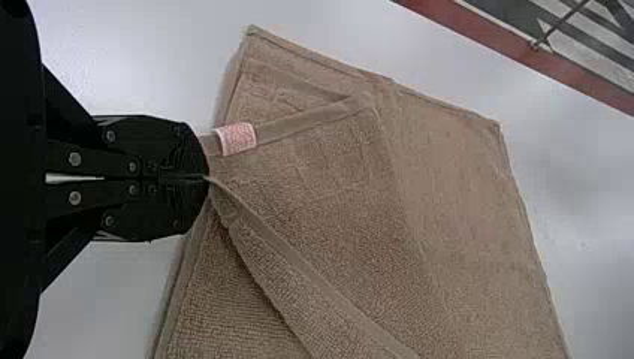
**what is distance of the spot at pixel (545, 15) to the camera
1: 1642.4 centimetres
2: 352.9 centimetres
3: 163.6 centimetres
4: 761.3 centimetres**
2

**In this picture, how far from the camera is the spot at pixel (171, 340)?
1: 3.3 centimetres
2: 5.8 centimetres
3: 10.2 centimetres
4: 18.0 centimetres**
4

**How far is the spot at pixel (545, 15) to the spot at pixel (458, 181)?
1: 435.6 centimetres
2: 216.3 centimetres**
1

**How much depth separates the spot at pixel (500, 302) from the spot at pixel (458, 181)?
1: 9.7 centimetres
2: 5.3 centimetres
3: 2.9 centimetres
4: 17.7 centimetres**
2

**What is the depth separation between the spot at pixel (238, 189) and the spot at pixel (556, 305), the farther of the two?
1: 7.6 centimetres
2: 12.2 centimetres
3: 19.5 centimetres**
1

